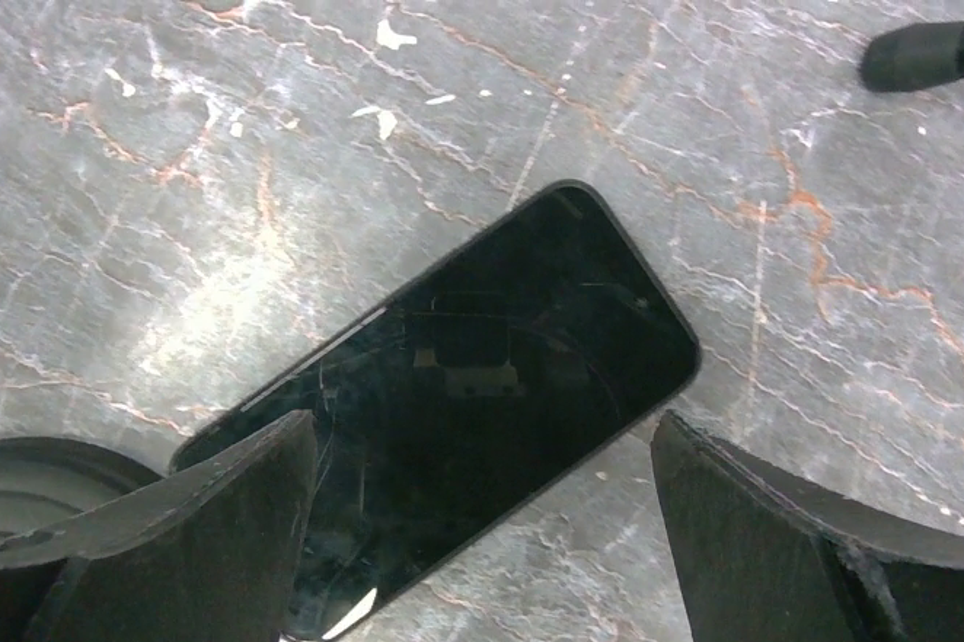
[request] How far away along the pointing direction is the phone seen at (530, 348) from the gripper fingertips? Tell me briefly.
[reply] Approximately 3.5 centimeters.
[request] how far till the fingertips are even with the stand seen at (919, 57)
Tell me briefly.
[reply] Looks like 9.4 centimeters.
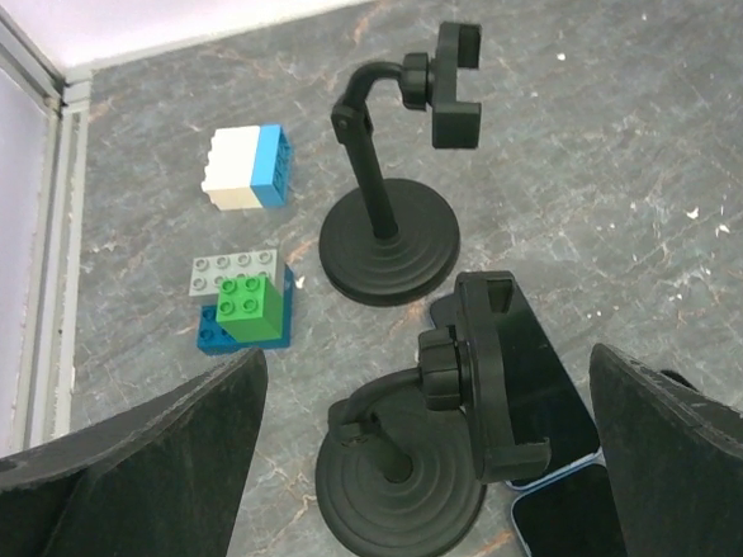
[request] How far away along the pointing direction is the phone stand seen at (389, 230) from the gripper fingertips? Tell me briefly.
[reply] Approximately 21.9 centimeters.
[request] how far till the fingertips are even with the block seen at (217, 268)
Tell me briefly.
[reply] Looks like 18.7 centimeters.
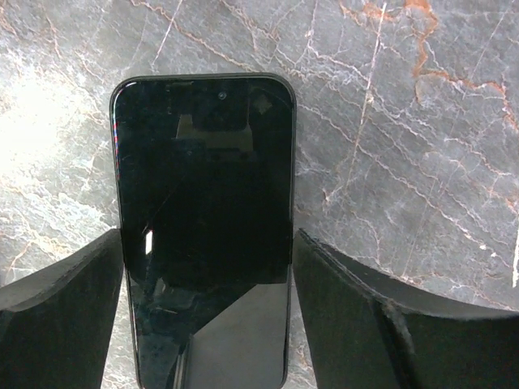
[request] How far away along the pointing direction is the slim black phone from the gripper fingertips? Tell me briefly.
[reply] Approximately 2.5 centimeters.
